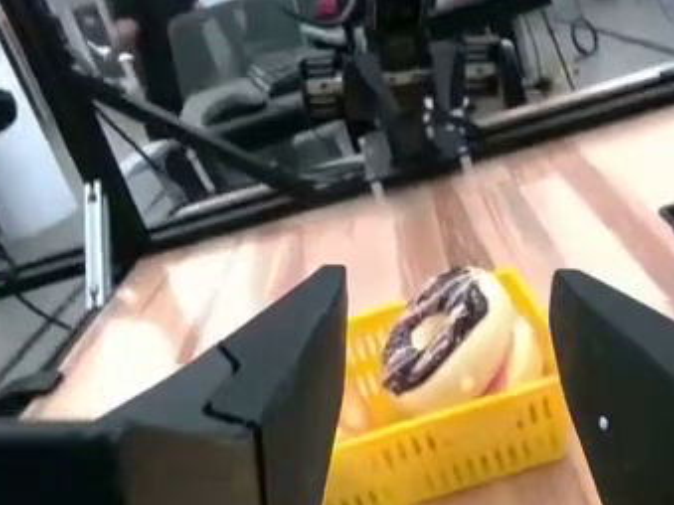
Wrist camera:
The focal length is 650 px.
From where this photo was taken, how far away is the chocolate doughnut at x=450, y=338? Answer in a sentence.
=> The distance between the lens and the chocolate doughnut at x=450, y=338 is 30.7 centimetres.
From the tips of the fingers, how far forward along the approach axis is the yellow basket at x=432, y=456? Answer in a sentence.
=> The remaining forward travel before the fingers are even with the yellow basket is 14.1 centimetres.
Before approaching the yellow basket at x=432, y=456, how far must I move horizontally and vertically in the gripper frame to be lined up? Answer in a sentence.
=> To center the yellow basket at x=432, y=456 on the tool axis, the gripper moves 0.9 centimetres to the right and 16.9 centimetres down.
